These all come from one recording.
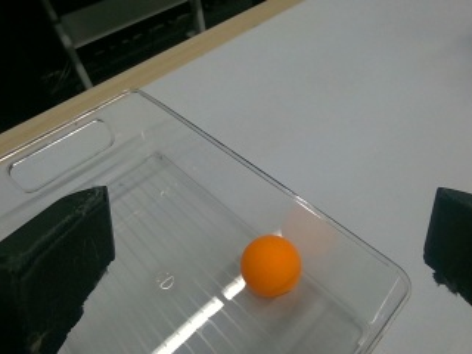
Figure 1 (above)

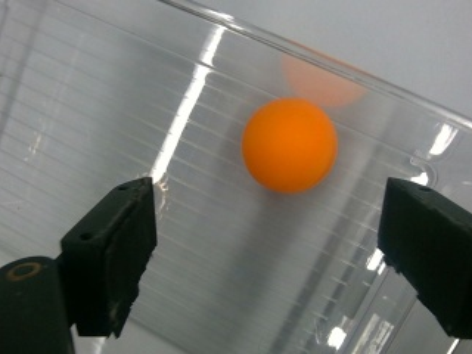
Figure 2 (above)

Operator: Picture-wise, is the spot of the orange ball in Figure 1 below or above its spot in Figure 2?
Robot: below
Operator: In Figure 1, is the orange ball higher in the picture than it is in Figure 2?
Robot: no
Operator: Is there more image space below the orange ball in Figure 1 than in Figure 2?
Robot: no
